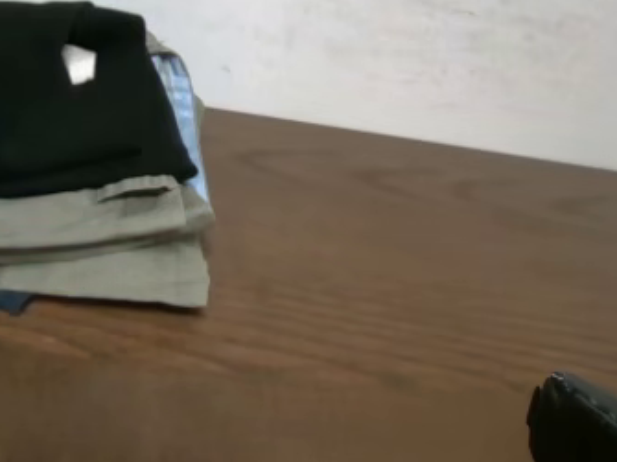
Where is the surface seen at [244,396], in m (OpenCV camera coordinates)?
(-0.034, 0.086, 0.313)

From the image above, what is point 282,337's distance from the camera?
357 mm

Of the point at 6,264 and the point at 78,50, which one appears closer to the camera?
the point at 6,264

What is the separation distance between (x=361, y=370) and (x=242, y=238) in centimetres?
13.3

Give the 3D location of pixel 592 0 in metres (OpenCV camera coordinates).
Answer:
(0.272, -0.223, 0.591)

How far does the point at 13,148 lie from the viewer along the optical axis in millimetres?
314

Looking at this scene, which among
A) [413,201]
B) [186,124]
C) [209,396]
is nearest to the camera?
[209,396]

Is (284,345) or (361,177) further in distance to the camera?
(361,177)

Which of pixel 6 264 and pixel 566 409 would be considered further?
pixel 6 264

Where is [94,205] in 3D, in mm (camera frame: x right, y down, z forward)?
(-122, -15, 330)

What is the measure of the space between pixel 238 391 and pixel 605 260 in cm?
36.1

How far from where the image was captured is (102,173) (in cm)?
33.4

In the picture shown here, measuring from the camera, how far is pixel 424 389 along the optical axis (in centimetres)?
35.2

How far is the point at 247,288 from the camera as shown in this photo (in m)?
0.386

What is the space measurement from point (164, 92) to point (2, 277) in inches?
6.31

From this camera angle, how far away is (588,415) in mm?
86

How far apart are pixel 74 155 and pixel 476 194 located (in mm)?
385

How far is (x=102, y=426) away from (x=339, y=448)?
11.5 cm

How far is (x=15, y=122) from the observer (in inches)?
12.72

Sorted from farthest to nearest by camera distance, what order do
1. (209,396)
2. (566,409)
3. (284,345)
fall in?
(284,345)
(209,396)
(566,409)

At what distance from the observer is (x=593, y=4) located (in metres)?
0.594

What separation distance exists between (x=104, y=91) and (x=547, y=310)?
0.343m

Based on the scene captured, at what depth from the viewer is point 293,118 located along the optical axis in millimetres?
625
